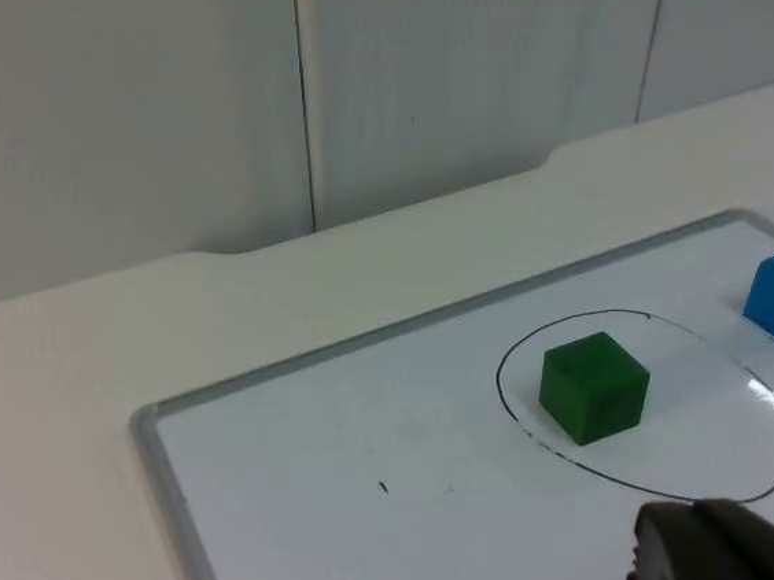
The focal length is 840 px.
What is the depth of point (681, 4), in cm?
90.0
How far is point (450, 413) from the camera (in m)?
0.602
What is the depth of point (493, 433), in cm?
58.5
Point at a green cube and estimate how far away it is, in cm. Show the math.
Location: (594, 385)
Endpoints: (544, 405), (644, 368)
Apparent span = √((644 − 544)² + (405 − 368)²) = 107 px
Actual span ≈ 7.2 cm
Depth = focal length × actual span / apparent span = 840 × 7.2 / 107 = 56.5 cm
